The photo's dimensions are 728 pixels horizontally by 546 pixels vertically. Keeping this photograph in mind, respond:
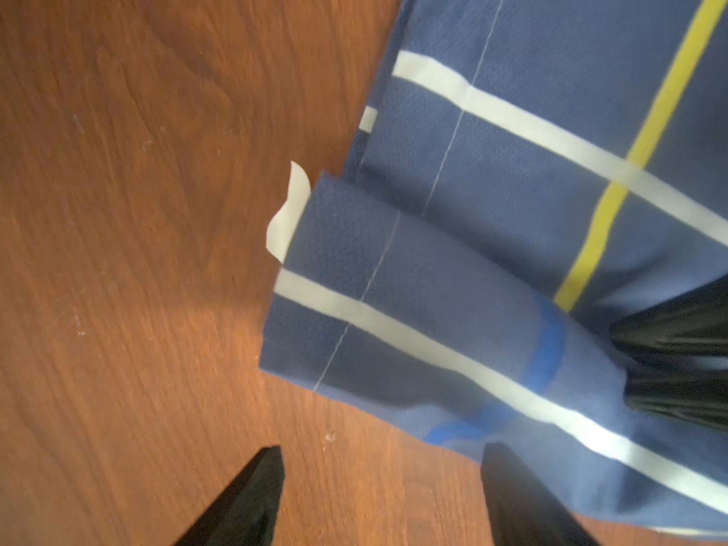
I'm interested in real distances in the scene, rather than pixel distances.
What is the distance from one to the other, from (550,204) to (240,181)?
130mm

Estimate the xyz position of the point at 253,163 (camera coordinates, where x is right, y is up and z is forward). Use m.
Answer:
(-0.046, 0.043, 0.133)

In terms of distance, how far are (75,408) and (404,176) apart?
20.2 centimetres

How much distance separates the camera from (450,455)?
0.553ft

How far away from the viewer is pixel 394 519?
0.183 m

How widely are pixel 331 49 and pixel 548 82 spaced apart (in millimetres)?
83

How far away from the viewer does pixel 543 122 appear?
112mm

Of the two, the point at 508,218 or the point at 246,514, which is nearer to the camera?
the point at 246,514

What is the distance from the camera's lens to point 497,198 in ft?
0.395

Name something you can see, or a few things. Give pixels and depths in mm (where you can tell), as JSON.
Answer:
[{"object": "white label", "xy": [288, 212], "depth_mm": 137}, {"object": "roll", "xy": [404, 306]}]

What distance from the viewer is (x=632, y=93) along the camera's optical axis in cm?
10.7

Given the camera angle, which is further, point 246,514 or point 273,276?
point 273,276

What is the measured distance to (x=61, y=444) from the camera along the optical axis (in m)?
0.179

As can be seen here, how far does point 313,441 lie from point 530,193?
0.522 feet

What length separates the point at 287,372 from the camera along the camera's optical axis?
0.141 m

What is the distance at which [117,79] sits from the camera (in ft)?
0.421

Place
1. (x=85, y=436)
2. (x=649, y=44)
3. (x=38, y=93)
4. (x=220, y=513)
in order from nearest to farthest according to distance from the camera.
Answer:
(x=220, y=513) → (x=649, y=44) → (x=38, y=93) → (x=85, y=436)

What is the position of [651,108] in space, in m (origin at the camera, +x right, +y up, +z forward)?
(0.110, 0.059, 0.108)
